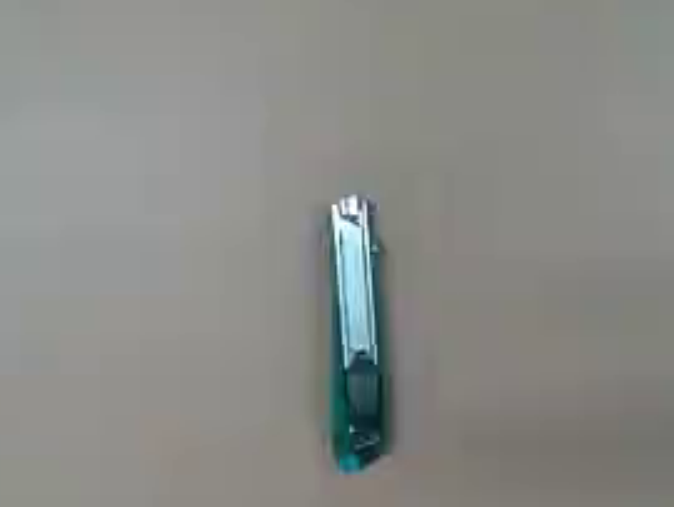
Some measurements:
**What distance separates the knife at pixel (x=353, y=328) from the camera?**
60.5cm

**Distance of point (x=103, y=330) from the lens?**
61.8cm

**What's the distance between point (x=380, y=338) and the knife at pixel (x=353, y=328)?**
2.2cm

